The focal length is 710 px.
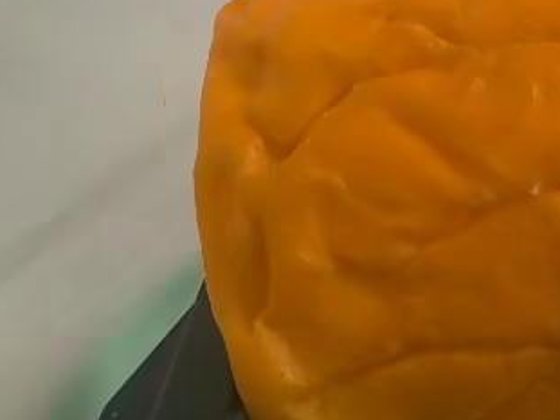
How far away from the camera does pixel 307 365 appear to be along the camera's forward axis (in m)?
0.064

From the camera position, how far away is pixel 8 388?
0.185 m

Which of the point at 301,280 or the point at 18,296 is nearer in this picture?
the point at 301,280

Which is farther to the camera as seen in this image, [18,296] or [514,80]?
[18,296]

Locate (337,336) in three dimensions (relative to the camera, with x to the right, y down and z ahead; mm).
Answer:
(5, 11, 63)

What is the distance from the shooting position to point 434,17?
6.8 cm

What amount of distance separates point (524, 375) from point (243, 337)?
0.084 ft

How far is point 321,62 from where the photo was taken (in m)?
0.068

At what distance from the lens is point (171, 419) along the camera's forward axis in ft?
0.216

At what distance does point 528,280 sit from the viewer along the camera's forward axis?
0.199 feet

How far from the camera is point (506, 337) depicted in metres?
0.062

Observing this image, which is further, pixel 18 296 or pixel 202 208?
pixel 18 296

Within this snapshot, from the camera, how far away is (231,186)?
0.226 feet

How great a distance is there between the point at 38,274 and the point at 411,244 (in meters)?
0.170

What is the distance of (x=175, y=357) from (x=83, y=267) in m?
0.147

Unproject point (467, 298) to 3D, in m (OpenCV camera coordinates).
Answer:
(0.017, 0.008, 0.062)

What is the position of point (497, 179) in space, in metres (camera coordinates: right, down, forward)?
(0.019, -0.003, 0.061)

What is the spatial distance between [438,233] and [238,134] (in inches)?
0.85

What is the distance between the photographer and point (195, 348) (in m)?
0.074

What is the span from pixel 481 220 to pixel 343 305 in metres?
0.014

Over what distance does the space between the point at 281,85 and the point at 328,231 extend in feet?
0.050
